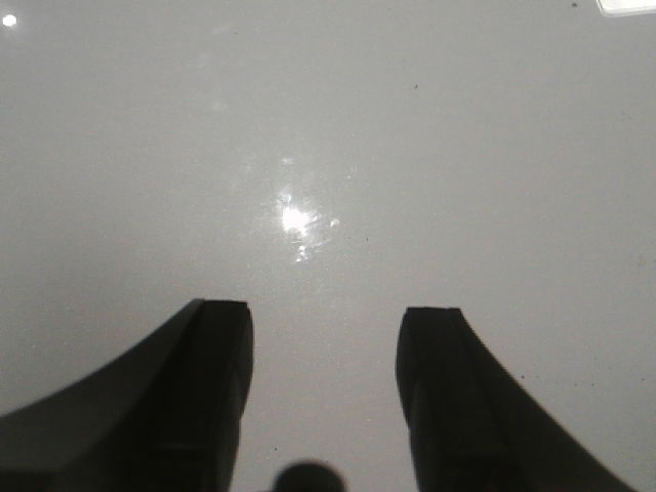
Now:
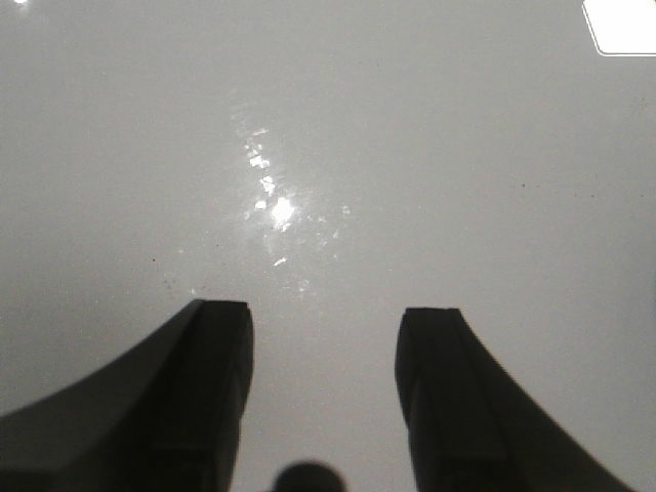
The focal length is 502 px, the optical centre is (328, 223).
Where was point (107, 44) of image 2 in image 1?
[101, 233]
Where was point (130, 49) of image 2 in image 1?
[124, 237]
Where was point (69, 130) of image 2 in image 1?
[72, 341]
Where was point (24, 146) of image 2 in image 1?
[30, 363]
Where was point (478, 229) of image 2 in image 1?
hidden
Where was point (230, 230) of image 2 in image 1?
hidden
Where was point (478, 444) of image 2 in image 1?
on the gripper
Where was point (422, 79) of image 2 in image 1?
[416, 249]
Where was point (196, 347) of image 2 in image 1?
on the gripper
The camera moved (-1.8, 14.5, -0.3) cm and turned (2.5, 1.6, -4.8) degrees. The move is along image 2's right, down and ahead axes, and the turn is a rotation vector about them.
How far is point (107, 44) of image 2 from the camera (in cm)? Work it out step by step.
Match in image 1: (101, 233)
Lens distortion: small
Without the rotation = (101, 233) rotated by (-2.5, -1.6, 4.8) degrees = (83, 235)
Disparity in y = 235 - 44 = 191 px
Pixels from centre = 235 - 223 = 12 px
Depth = (focal length · move down - pixels from centre · move ahead) / disparity = (502 · 14.5 - 12 · (-0.3)) / 191 = (7279 - (-3.6)) / 191 = 7282.6 / 191 = 38.1 cm
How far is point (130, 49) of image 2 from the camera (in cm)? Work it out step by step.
Match in image 1: (124, 237)
Lens distortion: small
Without the rotation = (124, 237) rotated by (-2.5, -1.6, 4.8) degrees = (106, 241)
Disparity in y = 241 - 49 = 192 px
Pixels from centre = 241 - 223 = 18 px
Depth = (focal length · move down - pixels from centre · move ahead) / disparity = (502 · 14.5 - 18 · (-0.3)) / 192 = (7279 - (-5.4)) / 192 = 7284.4 / 192 = 37.9 cm
